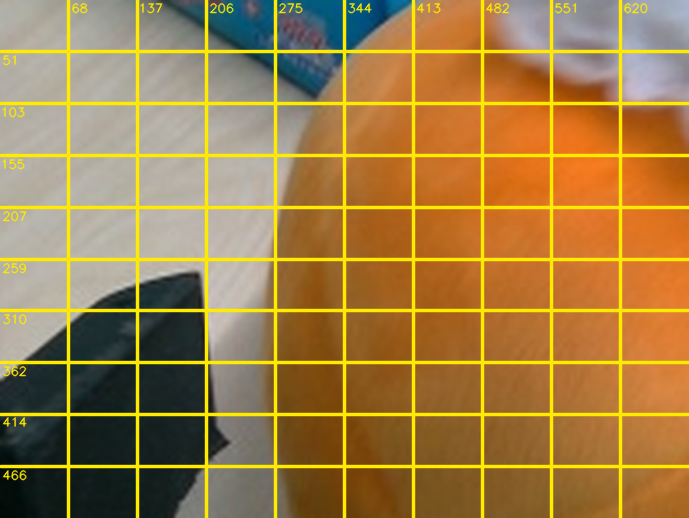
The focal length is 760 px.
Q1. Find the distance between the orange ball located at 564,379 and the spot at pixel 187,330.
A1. Looks like 1.8 inches.

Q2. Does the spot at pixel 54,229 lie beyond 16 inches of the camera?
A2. No

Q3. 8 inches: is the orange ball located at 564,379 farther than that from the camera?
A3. No

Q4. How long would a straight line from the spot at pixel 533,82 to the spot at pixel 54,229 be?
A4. My estimate is 6.7 inches.

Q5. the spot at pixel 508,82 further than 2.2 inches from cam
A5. Yes

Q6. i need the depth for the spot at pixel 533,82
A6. 3.8 inches or so.

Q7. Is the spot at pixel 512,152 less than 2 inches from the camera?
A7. No

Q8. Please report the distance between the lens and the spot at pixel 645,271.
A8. I'd estimate 3.3 inches.

